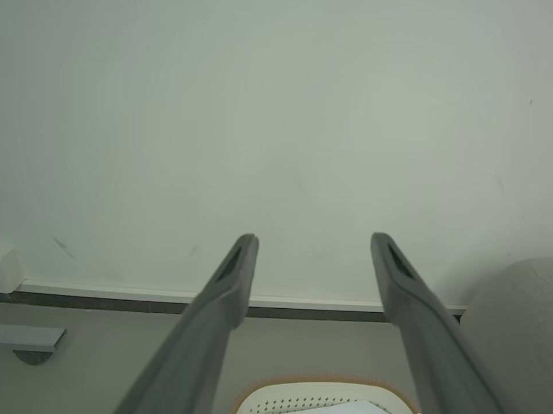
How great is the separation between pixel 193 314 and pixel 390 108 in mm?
510

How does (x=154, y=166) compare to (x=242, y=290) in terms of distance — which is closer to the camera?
(x=242, y=290)

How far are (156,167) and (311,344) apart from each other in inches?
20.40

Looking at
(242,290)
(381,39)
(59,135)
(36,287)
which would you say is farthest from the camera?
(36,287)

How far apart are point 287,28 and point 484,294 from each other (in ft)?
2.093

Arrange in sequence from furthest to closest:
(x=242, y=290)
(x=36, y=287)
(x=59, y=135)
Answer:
(x=36, y=287) → (x=59, y=135) → (x=242, y=290)

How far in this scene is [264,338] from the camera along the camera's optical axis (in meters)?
0.663

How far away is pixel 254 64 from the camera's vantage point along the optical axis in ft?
1.512

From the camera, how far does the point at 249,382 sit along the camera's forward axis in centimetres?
56.5

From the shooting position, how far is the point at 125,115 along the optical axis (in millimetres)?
500

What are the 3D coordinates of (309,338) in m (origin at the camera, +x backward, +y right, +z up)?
(-0.672, 0.080, -0.324)

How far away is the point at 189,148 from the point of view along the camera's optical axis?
0.522m

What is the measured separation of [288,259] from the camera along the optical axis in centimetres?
63.7

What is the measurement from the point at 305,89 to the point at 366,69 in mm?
106

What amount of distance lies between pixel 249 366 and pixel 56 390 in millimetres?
356

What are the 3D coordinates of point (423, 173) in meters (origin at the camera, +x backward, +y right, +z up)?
(-0.539, 0.295, 0.069)

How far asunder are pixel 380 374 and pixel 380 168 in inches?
18.32

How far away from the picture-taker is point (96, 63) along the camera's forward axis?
0.465 m

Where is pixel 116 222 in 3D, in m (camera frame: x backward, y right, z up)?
(-0.592, -0.317, -0.031)

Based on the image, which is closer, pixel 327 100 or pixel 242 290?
pixel 242 290

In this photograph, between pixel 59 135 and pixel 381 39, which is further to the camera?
pixel 59 135

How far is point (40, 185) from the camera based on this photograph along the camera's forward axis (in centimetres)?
55.7

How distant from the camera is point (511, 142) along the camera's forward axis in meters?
0.507
